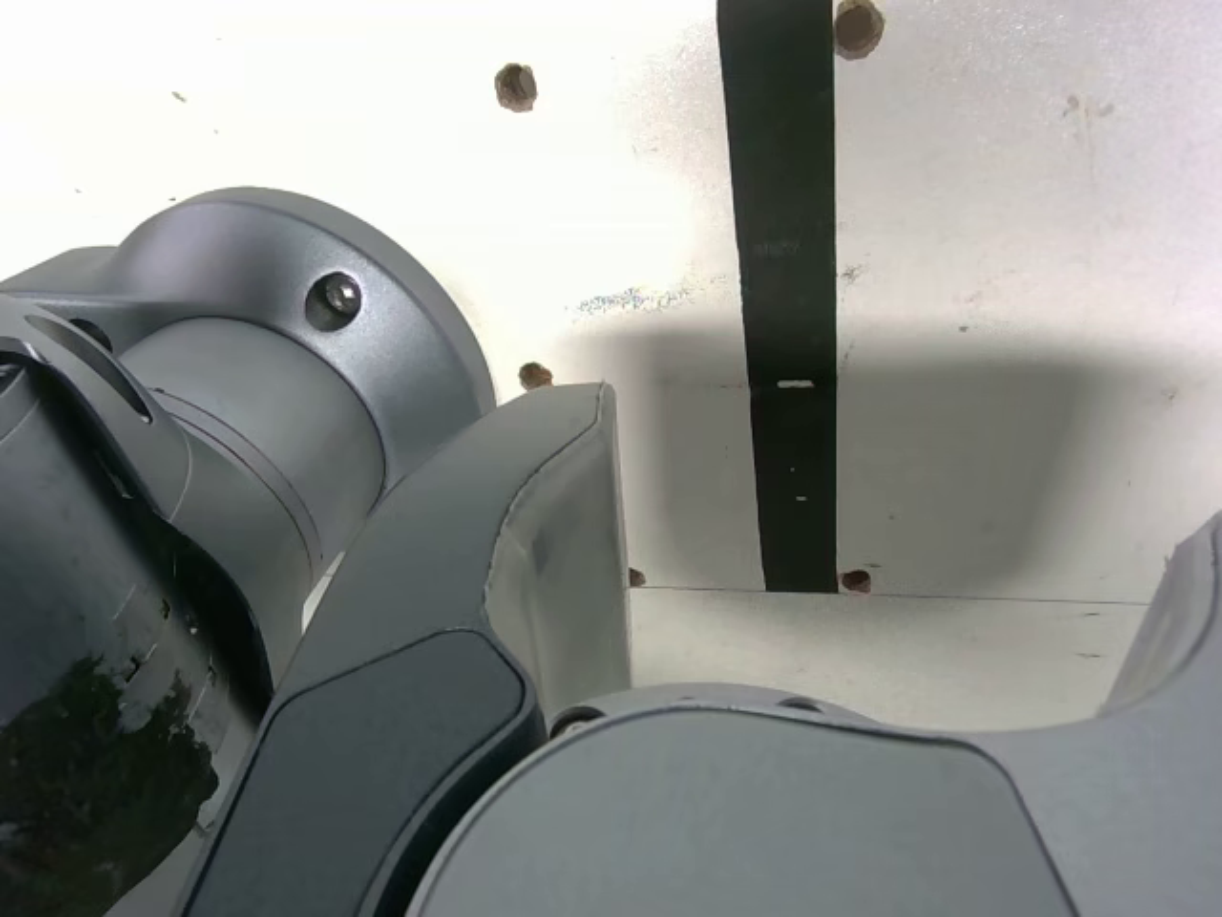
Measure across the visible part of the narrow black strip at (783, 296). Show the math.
Physical size ≈ 2.0 cm
Opposite edges: (741, 297), (834, 295)
Size in the image = sqrt((834 - 741)^2 + (297 - 295)^2) = 93 px
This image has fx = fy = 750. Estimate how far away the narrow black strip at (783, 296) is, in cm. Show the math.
Depth = focal length * physical size / size in the image = 750 * 2.0 / 93 = 16.1 cm
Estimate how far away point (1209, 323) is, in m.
0.147
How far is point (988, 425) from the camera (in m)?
0.170
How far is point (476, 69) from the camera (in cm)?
14.7
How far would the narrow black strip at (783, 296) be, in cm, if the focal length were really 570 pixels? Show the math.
Depth = focal length * physical size / size in the image = 570 * 2.0 / 93 = 12.3 cm
